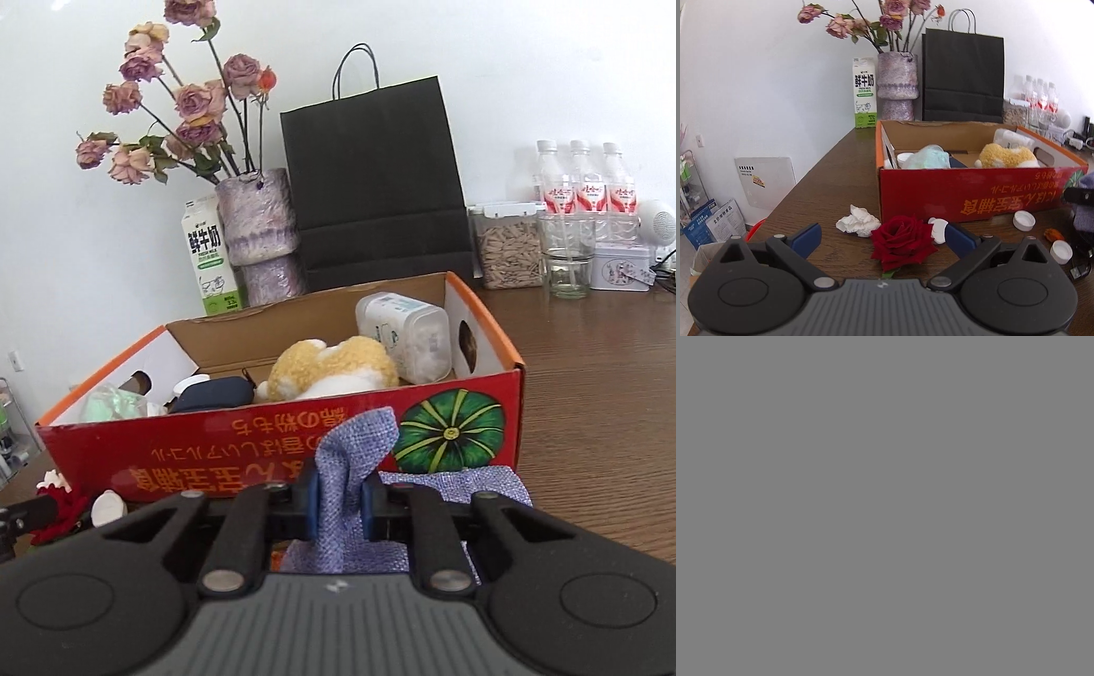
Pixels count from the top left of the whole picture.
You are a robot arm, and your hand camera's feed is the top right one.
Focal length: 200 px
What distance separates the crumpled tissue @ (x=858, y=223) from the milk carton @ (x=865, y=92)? 49.7 centimeters
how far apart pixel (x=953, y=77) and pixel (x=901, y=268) 55.1 centimeters
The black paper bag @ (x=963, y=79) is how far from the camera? 53.0 centimeters
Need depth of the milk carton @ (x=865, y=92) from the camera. 59.6 centimeters
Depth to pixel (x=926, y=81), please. 54.6 centimeters
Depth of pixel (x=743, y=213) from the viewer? 107.7 centimeters
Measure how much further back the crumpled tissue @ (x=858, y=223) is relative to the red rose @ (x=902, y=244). 4.4 centimeters
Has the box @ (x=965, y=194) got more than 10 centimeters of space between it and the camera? yep
